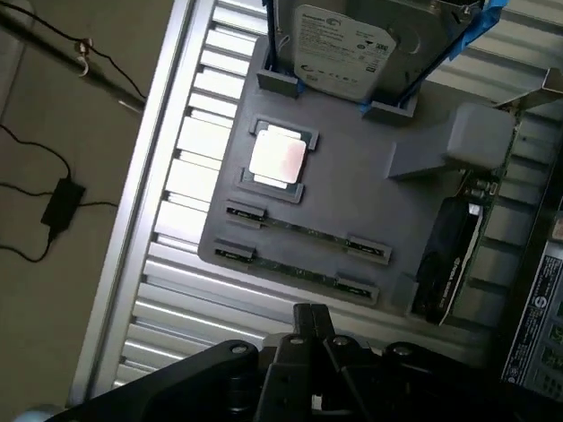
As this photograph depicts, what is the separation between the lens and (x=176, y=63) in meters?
0.322

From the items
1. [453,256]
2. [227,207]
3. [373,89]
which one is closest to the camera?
[453,256]

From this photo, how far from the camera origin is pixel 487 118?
0.563 ft

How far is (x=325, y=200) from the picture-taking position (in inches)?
12.27

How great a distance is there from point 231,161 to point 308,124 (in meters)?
0.075

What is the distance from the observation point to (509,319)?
30.5 centimetres

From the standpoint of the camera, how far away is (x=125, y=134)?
3.796 feet

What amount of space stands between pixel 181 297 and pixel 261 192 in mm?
124

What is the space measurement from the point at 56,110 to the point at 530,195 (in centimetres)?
133.1

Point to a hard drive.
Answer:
(342, 41)

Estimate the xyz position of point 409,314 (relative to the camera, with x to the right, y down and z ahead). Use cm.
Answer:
(10.2, 8.3, 27.9)

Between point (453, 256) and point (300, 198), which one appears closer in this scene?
point (453, 256)

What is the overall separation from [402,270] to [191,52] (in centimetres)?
27.2

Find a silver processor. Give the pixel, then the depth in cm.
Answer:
(278,158), 29.8 cm

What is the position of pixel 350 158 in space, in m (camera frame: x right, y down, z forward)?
(0.060, -0.046, 0.310)

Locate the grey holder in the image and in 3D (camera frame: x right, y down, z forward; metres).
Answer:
[355, 187], at (0.065, -0.020, 0.311)

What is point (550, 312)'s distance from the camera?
0.967 ft

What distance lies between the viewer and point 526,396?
0.261ft

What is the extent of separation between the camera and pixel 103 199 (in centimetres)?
116.6

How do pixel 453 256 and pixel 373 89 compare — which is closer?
pixel 453 256

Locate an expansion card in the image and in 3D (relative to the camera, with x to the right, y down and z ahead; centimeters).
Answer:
[453,255], at (11.8, 3.1, 24.1)
